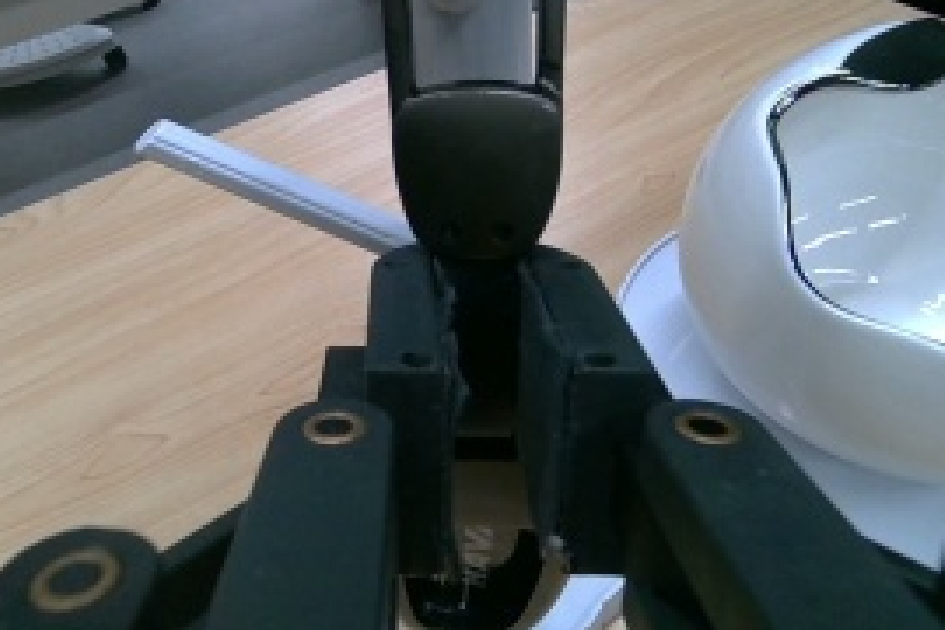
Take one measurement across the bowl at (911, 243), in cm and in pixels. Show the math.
Physical size ≈ 12.0 cm
Edge pixels: (910, 22), (910, 474)
Apparent size = 474 − 22 = 452 px
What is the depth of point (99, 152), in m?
1.577
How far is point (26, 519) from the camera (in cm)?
26.2
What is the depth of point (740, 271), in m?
0.198
